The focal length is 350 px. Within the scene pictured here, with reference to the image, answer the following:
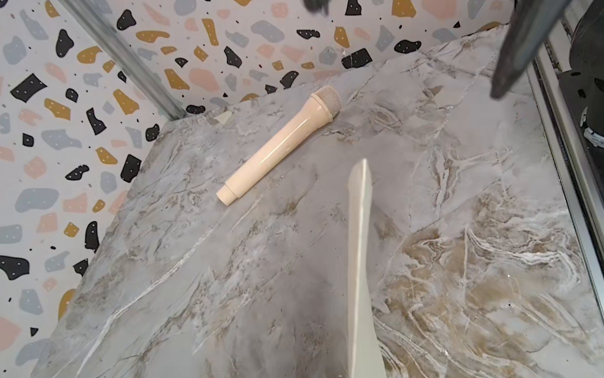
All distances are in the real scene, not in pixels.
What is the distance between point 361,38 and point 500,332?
0.54m

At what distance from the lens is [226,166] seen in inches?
24.72

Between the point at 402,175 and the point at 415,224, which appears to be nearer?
the point at 415,224

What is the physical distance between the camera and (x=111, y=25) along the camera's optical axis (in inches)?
29.87

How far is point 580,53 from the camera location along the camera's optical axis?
10.85 inches

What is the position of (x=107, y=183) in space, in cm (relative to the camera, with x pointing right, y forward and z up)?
(-35.3, 72.4, 0.7)

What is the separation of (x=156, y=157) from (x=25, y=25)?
26.3 centimetres

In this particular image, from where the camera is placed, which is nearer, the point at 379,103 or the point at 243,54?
the point at 379,103

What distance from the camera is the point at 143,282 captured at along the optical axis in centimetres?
55.4

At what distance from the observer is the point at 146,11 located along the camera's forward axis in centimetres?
72.3

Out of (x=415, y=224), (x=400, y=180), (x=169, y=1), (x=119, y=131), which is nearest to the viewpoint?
(x=415, y=224)

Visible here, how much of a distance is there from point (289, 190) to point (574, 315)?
1.213 feet

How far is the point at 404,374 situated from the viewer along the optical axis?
30.6cm

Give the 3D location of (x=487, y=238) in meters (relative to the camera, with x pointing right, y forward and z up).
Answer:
(0.193, 0.342, -0.049)

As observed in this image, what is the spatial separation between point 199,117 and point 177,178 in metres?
0.16

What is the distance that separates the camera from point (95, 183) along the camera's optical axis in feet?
2.32

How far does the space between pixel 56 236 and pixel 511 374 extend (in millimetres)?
680

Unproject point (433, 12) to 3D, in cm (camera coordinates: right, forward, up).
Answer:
(23.2, 60.4, 28.5)

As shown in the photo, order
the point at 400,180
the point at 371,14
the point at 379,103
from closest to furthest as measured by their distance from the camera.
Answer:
the point at 400,180
the point at 379,103
the point at 371,14

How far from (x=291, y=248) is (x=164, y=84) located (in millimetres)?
547

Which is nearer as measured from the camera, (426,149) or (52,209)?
(426,149)

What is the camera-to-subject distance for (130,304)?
1.762 feet

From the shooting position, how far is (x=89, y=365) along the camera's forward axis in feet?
1.65
